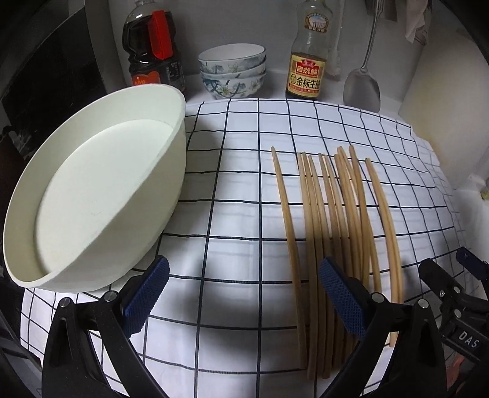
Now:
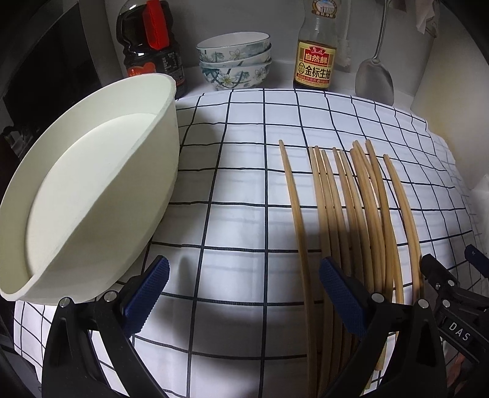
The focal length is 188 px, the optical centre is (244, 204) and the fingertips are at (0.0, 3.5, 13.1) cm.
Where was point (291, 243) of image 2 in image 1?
[281, 233]
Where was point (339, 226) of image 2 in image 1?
[321, 220]
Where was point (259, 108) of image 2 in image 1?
[254, 117]
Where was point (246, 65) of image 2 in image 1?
[243, 77]
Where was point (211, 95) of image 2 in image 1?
[211, 104]
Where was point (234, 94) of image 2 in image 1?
[231, 103]
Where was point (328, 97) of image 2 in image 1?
[317, 106]
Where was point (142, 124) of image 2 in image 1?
[150, 130]
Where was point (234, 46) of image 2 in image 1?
[233, 59]
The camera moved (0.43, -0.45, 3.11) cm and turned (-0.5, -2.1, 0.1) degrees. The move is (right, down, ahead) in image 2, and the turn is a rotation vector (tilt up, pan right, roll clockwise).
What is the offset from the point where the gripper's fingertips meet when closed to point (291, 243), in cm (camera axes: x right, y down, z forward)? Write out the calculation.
Same point in image 1: (281, 233)
Lens distortion: small
Corrected for the turn = (281, 233) rotated by (0.5, 2.1, -0.1) degrees = (288, 231)
Shift in y = 231 − 243 = -12 px
Pixels from centre = 231 − 204 = 27 px
Depth = (focal length × move down − pixels from centre × move ahead) / shift = (188 × (-0.45) − 27 × 3.11) / (-12) = (-84.6 − 83.97) / (-12) = -168.57 / (-12) = 14.0 cm
Right of the camera = (x − centre x) × depth / focal length = (291 − 244) × 14.0 / 188 = 3.5 cm
Down from the camera = (y − centre y) × depth / focal length = (243 − 204) × 14.0 / 188 = 2.9 cm
From the fingertips = (right, down, depth) − fingertips = (3.5, 2.9, 14.0) − (0.0, 3.5, 13.1) = (3.5, -0.6, 0.9) cm
Is that point where the fingertips would close? maybe
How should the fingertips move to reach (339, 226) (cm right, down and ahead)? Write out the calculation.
Same point in image 1: (321, 220)
Lens distortion: too large to triangulate
Depth by eye ≈ 14.0 cm
Right of the camera ≈ 7.8 cm
Down from the camera ≈ 1.8 cm
From the fingertips = (right, down, depth) − fingertips = (7.8, 1.8, 14.0) − (0.0, 3.5, 13.1) = (7.8, -1.7, 0.9) cm
Is that point where the fingertips would close? no
